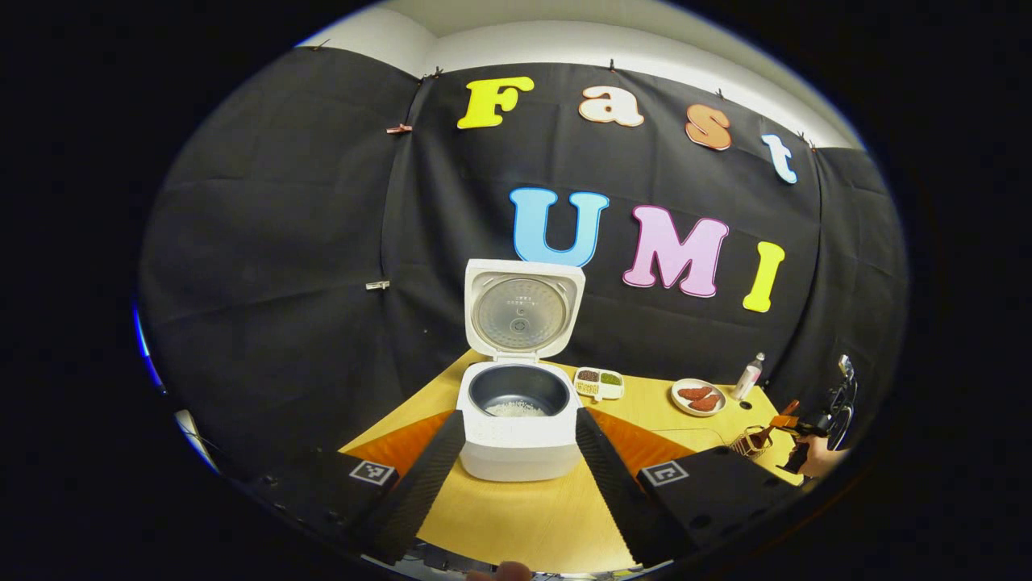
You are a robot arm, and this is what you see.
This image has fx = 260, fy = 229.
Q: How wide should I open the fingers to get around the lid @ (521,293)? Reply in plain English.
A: The physical width of the lid @ (521,293) comes out to 22.9 centimeters.
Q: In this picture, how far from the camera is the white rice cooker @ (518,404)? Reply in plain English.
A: The camera is separated from the white rice cooker @ (518,404) by 56.0 centimeters.
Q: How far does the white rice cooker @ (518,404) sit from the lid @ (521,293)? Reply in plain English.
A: In the real scene, the lid @ (521,293) and the white rice cooker @ (518,404) are separated by 30.2 centimeters, point to point.
